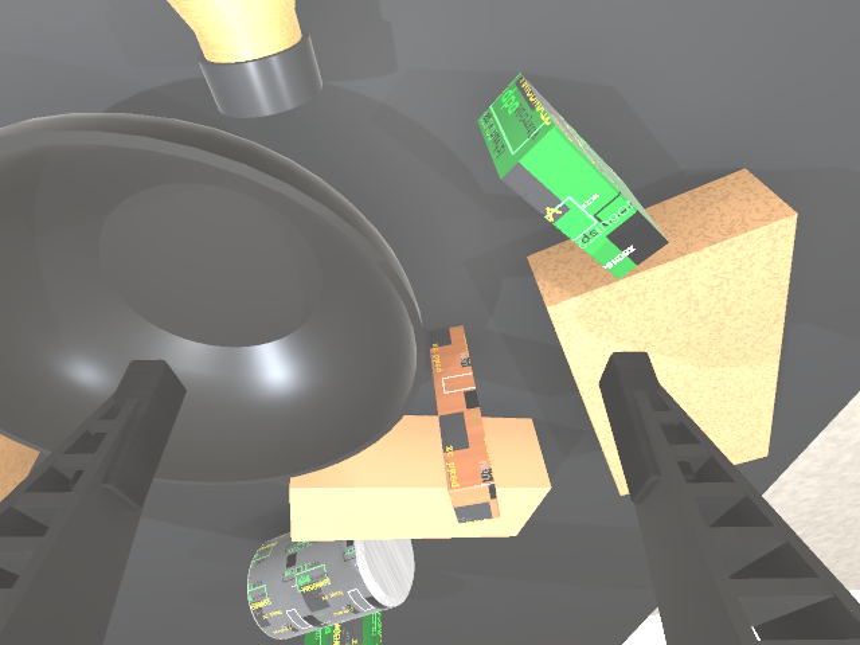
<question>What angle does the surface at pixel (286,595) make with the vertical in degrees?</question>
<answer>36°</answer>
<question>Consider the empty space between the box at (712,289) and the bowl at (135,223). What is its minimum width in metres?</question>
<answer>0.05 m</answer>
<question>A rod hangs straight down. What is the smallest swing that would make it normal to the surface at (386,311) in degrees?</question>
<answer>50°</answer>
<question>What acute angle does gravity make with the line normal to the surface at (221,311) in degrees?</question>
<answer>0°</answer>
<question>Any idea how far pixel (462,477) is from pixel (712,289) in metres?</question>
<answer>0.13 m</answer>
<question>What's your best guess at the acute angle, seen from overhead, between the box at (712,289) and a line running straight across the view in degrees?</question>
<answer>66°</answer>
